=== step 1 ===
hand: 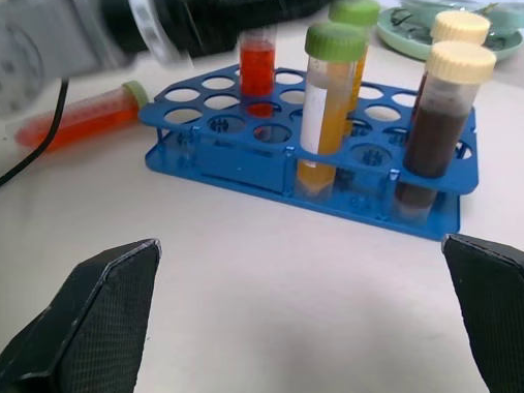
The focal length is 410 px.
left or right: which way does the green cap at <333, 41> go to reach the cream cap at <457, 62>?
right
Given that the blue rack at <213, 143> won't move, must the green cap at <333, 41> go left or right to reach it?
left
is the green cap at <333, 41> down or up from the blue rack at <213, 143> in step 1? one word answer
up
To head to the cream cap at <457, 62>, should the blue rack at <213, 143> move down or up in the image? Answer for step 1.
up
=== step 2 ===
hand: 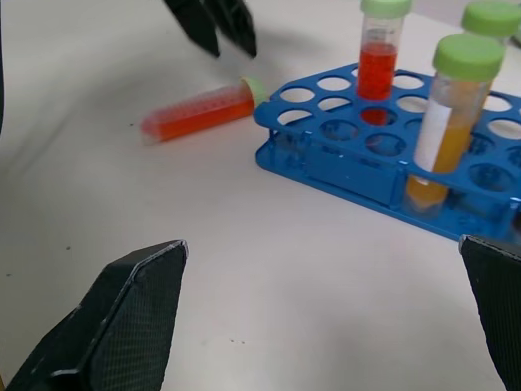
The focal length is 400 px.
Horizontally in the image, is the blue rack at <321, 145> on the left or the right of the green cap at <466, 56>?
left
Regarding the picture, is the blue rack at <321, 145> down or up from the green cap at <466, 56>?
down
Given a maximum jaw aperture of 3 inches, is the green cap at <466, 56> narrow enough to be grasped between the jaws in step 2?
yes
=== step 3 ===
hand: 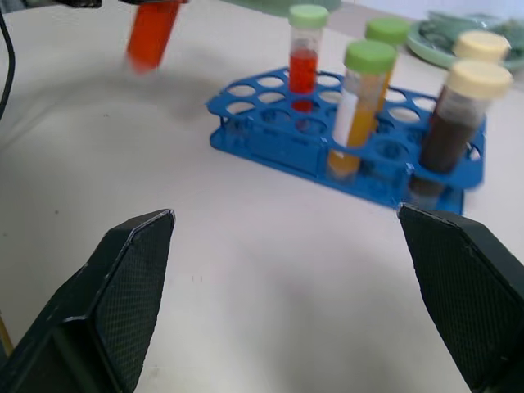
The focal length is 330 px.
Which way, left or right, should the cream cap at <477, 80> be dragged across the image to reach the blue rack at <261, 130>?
left
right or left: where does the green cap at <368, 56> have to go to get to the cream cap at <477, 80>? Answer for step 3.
right
